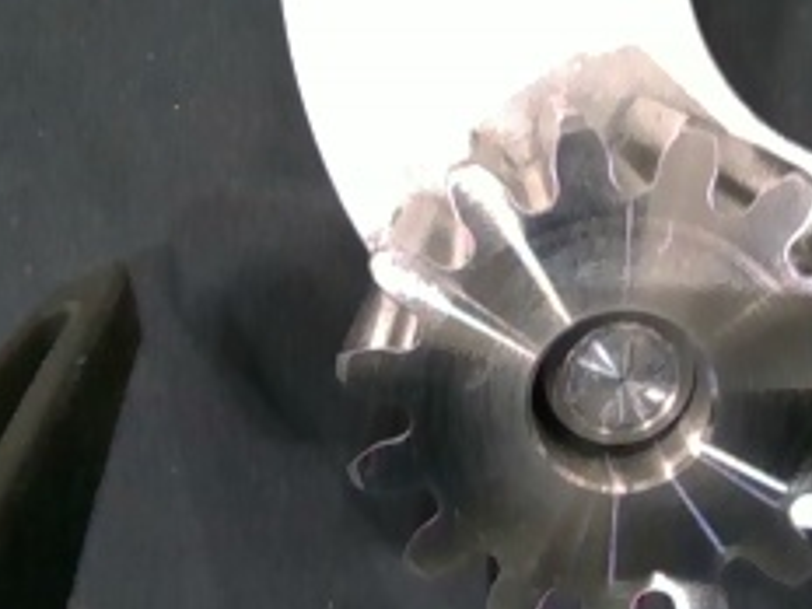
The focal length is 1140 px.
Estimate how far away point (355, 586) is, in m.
0.150
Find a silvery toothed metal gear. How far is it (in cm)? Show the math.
Pixel: (614, 295)
Edges: (484, 565), (767, 165)
Size in pixels = √((767 − 484)² + (565 − 165)²) = 490 px
Real size ≈ 4.5 cm
Depth = focal length × real size ÷ size in pixels = 1140 × 4.5 ÷ 490 = 10.5 cm
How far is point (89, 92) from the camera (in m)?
0.133
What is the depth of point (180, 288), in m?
0.139
